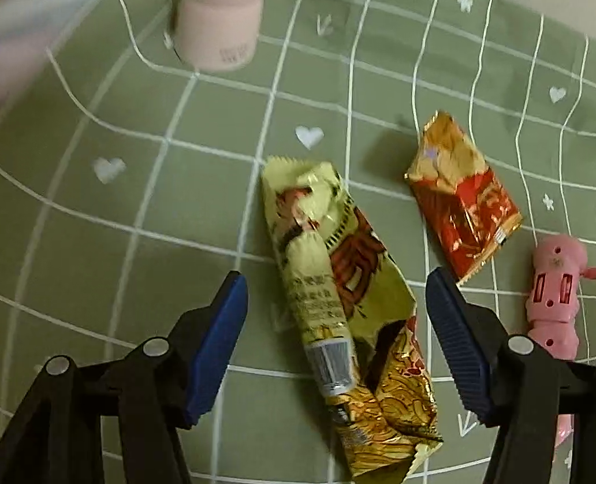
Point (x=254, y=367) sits 140 mm from the camera.
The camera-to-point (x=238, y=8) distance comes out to 153 mm.
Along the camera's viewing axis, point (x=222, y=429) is 127 mm out.
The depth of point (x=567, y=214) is 226 mm.
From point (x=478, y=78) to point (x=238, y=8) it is 184 mm.
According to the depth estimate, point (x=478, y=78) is 223 mm from the camera.
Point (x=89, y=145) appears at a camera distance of 150 mm.
